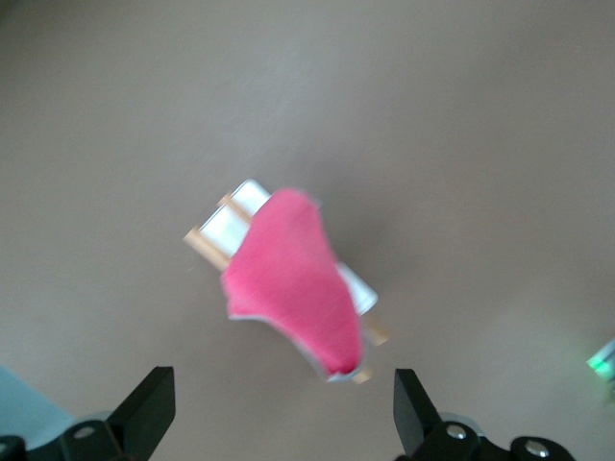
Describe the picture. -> A bright pink cloth is draped over a small white and wooden rack-like object on a plain grey-brown surface, with black gripper parts at the bottom edge.
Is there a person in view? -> No, nobody is visible.
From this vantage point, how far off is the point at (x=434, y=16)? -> 494 millimeters
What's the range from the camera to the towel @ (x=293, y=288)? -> 347 millimeters
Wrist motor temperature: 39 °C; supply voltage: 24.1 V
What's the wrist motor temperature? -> 39 °C
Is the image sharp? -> No, it looks soft and slightly blurry.
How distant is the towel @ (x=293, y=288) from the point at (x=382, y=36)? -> 363 millimeters
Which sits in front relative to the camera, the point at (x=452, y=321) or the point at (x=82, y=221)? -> the point at (x=82, y=221)
